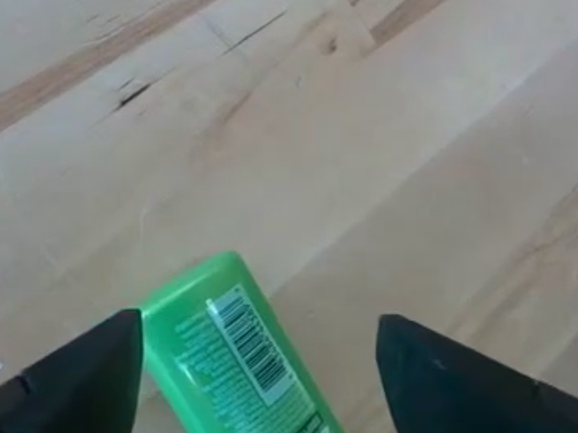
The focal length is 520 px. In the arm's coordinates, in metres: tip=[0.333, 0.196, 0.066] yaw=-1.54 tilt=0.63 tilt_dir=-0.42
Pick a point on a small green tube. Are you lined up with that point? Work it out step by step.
Small green tube: at (252, 395)
Going straight down, the gripper lands at: (223, 349)
Error right in the image ≈ 0.009 m
Error up in the image ≈ -0.012 m
Image right, in the arm's axes = (cos(yaw), sin(yaw)) = (cos(-1.54), sin(-1.54)) = (0.031, -1.000)
Image up, in the arm's axes = (-sin(yaw), cos(yaw)) = (1.000, 0.031)
Move = error right × image right + error up × image up = 0.009 × (0.031, -1.000) + (-0.012) × (1.000, 0.031) = (-0.012, -0.009) m
Target = tip + move = (0.333, 0.196) + (-0.012, -0.009) = (0.321, 0.187) m
Length of the move = √((-0.012)² + (-0.009)²) = 0.015 m
Lined up (within 0.02 m)? 0.015 < 0.02, so yes
